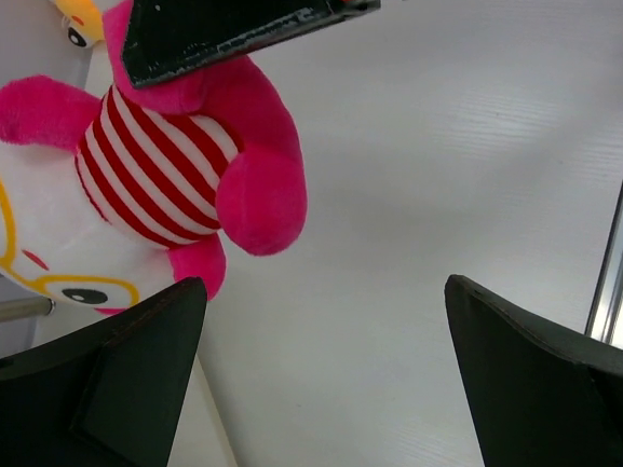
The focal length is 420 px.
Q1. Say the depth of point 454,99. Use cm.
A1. 46.3 centimeters from the camera.

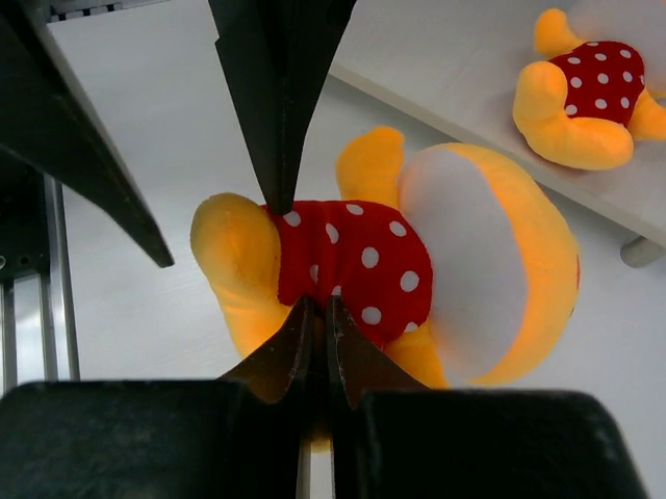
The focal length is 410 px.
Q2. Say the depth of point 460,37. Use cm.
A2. 39.7 centimeters from the camera.

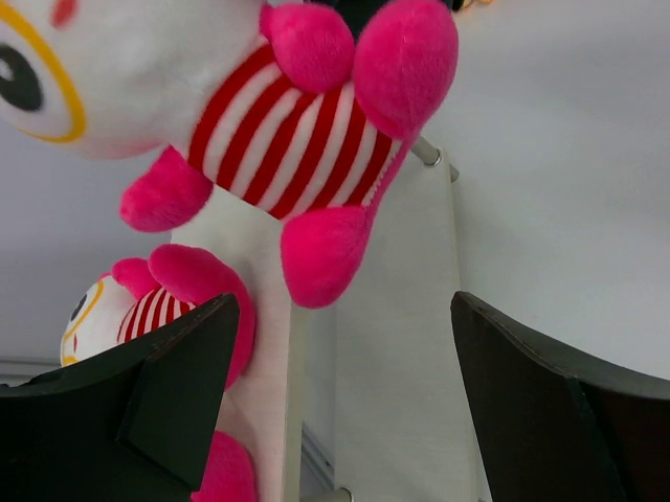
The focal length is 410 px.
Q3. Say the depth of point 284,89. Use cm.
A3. 14.4 centimeters from the camera.

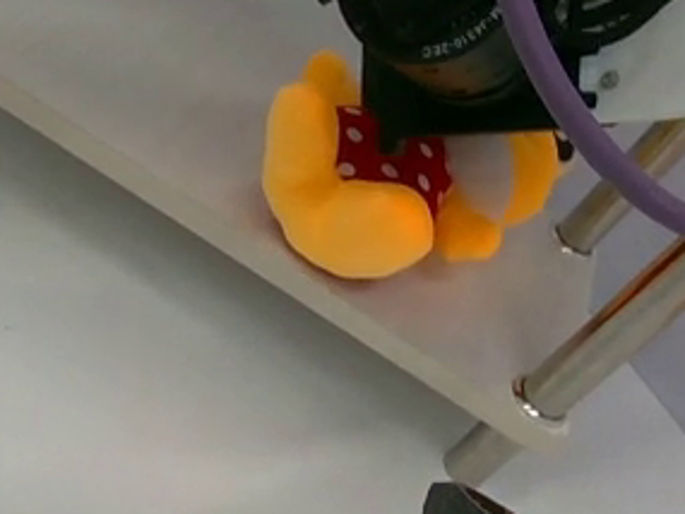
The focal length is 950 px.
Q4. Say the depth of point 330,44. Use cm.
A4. 78.8 centimeters from the camera.

